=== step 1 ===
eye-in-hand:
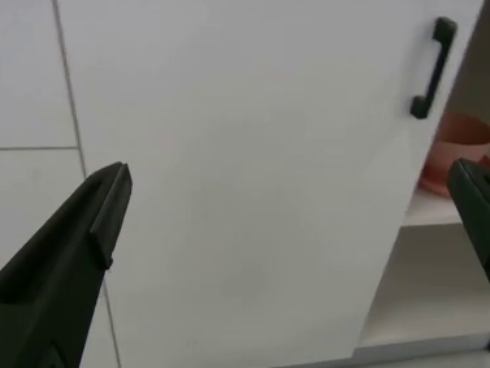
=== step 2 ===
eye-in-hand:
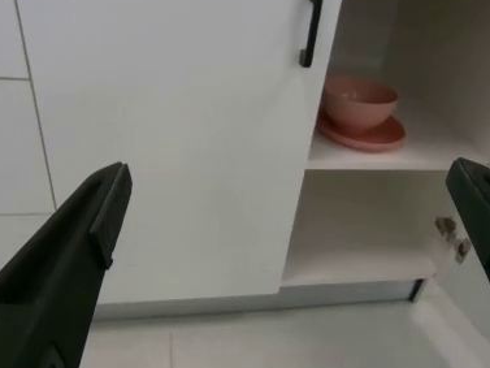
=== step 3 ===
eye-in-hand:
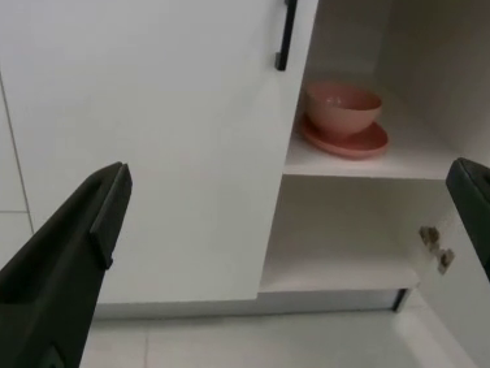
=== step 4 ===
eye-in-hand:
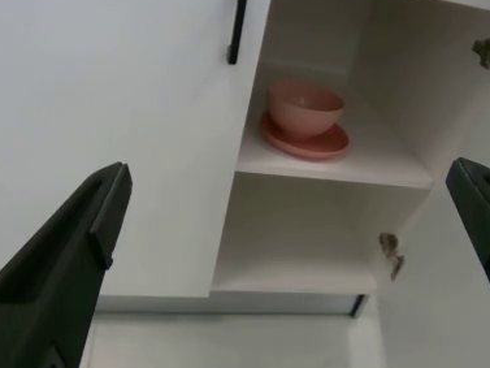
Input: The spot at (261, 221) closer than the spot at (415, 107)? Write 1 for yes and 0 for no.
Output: 0
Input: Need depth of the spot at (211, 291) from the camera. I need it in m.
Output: 0.853
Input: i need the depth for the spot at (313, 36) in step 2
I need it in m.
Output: 0.537
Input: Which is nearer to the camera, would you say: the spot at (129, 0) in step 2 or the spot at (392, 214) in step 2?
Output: spot at (129, 0) in step 2
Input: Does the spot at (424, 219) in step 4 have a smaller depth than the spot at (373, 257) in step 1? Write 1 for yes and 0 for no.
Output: 0
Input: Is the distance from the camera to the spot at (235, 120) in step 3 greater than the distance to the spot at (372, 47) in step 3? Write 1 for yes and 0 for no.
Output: 0
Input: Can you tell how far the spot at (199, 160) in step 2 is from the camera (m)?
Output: 0.630
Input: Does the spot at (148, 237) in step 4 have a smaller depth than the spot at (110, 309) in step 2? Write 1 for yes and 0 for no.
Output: 1
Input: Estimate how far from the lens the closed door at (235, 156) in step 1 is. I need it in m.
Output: 0.445
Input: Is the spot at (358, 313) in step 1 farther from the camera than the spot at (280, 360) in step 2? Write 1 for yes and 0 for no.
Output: 0
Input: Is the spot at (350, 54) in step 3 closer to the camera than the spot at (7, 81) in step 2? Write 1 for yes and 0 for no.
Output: 0
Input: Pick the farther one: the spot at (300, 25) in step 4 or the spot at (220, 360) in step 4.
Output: spot at (300, 25) in step 4
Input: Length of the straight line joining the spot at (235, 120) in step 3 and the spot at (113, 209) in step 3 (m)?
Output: 0.495
